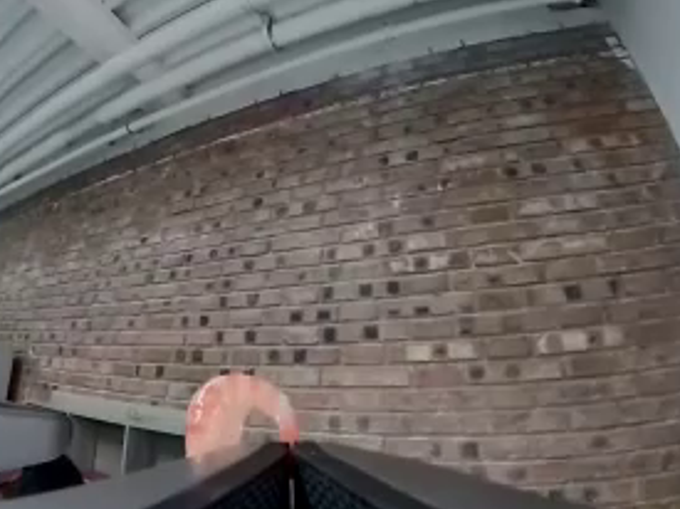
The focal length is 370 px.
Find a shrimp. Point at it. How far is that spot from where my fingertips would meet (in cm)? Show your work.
Where the fingertips would meet: pixel (266, 435), depth ≈ 10.7 cm
Shrimp: pixel (216, 418), depth ≈ 12.1 cm
Ahead = object depth - fingertip depth = 12.1 - 10.7 = 1.4 cm
Right of the fingertips ≈ -1.8 cm
Down from the fingertips ≈ 0.1 cm
Distance = √(ahead² + right² + down²) = √(1.4² + (-1.8)² + 0.1²) = 2.3 cm
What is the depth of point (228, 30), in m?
1.226
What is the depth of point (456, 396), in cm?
80.8
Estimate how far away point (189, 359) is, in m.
1.158
